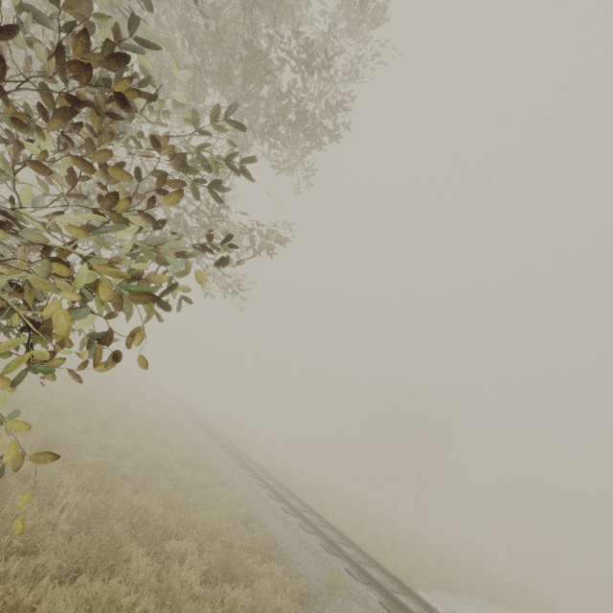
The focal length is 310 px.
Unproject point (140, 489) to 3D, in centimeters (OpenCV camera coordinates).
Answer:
(-428, 472, 789)

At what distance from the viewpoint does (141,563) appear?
14.8ft

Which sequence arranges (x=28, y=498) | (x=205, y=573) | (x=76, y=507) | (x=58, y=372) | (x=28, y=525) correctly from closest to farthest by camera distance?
1. (x=28, y=498)
2. (x=28, y=525)
3. (x=76, y=507)
4. (x=205, y=573)
5. (x=58, y=372)

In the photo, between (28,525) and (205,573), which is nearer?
(28,525)

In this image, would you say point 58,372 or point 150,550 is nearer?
point 150,550

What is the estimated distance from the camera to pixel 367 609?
22.0ft

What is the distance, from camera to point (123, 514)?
6.19 metres

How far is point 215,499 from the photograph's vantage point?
948 cm

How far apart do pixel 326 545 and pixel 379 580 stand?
166 cm

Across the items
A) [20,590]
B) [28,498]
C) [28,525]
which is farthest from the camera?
[28,525]

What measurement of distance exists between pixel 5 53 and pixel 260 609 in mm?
7211

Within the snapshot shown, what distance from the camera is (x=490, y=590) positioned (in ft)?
58.4

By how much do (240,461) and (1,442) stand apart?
15192mm

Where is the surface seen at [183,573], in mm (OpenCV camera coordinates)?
(-2014, 4365, 5016)

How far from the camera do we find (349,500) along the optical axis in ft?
85.7

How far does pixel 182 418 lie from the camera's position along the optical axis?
24.2 metres

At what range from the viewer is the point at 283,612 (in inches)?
219

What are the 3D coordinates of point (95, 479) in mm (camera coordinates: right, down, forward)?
(-4409, 3609, 6398)

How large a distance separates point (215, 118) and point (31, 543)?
20.4ft

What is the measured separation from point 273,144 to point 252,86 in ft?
3.82

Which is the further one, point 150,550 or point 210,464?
point 210,464

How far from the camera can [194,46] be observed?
6.12 metres
